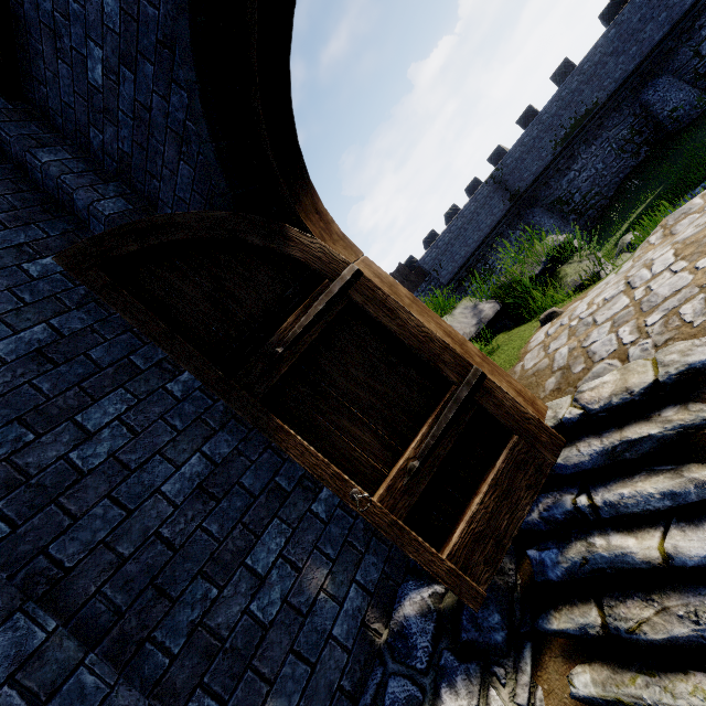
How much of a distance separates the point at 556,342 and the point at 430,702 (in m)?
3.48

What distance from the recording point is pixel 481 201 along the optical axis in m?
25.1

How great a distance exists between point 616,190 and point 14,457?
98.4 feet

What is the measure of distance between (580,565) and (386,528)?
1.35 meters

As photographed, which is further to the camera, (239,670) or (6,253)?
(6,253)

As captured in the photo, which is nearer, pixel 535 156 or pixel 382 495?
pixel 382 495

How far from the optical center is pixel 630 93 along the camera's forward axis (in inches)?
805

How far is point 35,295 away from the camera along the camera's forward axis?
2.73 m

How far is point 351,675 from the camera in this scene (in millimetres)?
2275

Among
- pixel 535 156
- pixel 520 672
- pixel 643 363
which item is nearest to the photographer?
pixel 520 672

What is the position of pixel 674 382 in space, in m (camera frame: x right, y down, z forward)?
(2.13, 0.19, 2.34)

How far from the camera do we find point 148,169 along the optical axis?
127 inches

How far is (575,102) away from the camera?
2127cm

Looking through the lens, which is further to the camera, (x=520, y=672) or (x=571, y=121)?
(x=571, y=121)

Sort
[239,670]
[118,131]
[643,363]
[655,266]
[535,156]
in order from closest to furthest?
[239,670]
[643,363]
[118,131]
[655,266]
[535,156]

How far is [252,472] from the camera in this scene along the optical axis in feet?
8.93

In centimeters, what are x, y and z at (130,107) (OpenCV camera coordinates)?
(-186, -205, 295)

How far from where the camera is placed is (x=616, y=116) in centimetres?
2119

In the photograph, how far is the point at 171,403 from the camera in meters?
2.74

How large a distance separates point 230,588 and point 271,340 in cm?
160

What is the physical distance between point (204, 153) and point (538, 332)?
4532 mm

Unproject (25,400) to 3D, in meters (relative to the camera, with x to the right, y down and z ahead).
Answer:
(-2.13, 0.31, 2.30)

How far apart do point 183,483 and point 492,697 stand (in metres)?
2.34
